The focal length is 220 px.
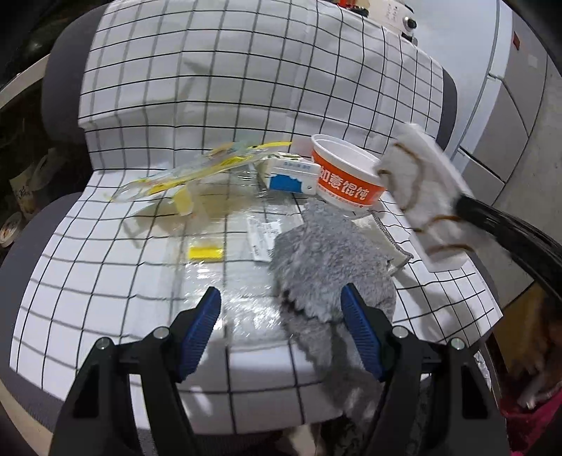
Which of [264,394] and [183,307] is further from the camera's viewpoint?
[183,307]

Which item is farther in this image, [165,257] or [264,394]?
[165,257]

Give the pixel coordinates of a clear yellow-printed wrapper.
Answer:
(197, 172)

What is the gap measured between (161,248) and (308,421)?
20.7 cm

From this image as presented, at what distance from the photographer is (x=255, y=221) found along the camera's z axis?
246 mm

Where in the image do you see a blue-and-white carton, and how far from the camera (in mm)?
(292, 174), 255 mm

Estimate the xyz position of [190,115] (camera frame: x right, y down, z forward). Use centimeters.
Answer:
(-12.7, -17.2, 25.3)

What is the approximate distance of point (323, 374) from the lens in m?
0.134

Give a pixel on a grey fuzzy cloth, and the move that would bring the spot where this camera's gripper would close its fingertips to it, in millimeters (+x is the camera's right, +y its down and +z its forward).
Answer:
[330, 260], offset (35, -18, 17)

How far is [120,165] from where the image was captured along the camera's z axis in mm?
276

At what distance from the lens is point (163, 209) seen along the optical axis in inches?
9.66

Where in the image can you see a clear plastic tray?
(225, 281)

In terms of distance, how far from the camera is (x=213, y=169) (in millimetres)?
203

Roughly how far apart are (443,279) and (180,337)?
32.7cm

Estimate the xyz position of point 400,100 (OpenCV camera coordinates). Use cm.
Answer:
(22.8, -26.0, 30.3)

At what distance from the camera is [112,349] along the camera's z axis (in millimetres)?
51

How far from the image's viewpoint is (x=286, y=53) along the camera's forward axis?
0.227m

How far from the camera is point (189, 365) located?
2.40 inches

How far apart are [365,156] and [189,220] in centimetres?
30.4

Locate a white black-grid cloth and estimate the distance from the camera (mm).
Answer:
[105,225], 212 mm

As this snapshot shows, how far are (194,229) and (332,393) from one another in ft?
0.675

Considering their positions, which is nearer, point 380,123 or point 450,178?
point 450,178

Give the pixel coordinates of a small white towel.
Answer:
(383, 232)
